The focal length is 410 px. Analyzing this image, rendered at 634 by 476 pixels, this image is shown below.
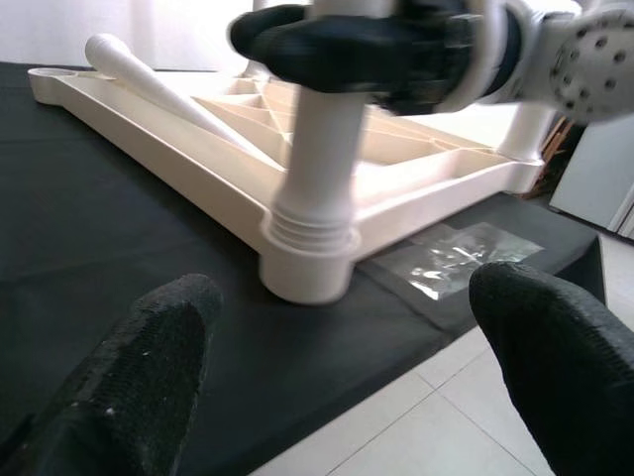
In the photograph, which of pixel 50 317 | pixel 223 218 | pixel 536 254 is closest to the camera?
pixel 50 317

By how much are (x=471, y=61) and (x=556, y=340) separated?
0.484 ft

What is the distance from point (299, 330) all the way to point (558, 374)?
0.473 ft

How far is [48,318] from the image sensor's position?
0.180 m

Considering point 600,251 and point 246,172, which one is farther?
point 600,251

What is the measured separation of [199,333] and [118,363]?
0.076ft

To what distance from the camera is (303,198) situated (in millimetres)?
194

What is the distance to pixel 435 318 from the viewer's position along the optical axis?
230 mm

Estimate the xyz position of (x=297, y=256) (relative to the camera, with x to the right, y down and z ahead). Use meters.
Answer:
(-0.012, 0.009, 0.200)

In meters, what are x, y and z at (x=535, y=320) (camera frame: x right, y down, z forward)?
(0.040, 0.015, 0.075)

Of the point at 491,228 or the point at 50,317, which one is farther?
the point at 491,228

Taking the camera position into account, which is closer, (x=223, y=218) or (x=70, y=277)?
(x=70, y=277)

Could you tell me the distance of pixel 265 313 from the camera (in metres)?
0.208

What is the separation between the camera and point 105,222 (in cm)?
25.7

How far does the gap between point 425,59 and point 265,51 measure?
67 mm

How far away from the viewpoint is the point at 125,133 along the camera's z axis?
1.079 ft

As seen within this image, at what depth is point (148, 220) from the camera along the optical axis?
0.267 m

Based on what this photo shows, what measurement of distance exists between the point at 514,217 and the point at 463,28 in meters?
0.257

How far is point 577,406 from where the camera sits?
0.213 ft

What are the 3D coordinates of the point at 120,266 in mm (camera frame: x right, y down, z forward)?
(-110, 15, 221)

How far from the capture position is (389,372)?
19.2cm

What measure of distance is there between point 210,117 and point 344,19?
0.744 ft

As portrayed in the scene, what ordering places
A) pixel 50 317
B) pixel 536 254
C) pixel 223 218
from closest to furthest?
1. pixel 50 317
2. pixel 223 218
3. pixel 536 254
